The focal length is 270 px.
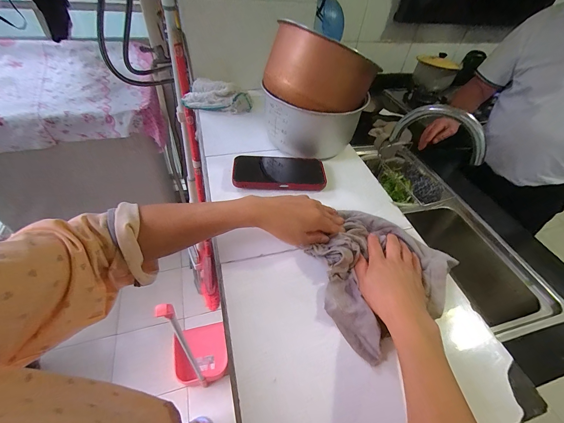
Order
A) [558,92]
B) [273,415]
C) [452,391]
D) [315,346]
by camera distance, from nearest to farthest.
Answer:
[452,391], [273,415], [315,346], [558,92]

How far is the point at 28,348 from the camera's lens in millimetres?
254

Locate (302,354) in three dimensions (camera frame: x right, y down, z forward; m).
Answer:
(0.022, 0.158, 0.295)

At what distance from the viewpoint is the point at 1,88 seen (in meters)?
0.950

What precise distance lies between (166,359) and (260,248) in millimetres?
1139

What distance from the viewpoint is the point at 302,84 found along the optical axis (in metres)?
0.427

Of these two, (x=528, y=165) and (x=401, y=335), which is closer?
(x=401, y=335)

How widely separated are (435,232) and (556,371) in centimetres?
47.4

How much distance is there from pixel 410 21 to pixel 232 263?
5.390 ft

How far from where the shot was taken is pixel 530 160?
89.5cm

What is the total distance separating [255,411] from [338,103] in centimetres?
45.2

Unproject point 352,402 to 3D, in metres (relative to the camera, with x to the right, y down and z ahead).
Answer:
(0.071, 0.192, 0.269)

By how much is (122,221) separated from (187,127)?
1.771 ft

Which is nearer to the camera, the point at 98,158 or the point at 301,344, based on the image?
the point at 301,344

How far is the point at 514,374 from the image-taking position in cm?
30.1

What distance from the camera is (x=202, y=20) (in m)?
0.740

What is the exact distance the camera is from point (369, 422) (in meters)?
0.259

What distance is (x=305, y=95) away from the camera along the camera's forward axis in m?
0.436

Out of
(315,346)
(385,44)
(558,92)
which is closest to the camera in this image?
(315,346)

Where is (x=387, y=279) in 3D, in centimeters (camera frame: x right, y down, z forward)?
(12.5, 8.0, 31.7)

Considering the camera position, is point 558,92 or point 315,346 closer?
point 315,346

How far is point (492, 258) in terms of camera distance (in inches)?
33.76

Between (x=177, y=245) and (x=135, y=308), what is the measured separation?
3.897ft
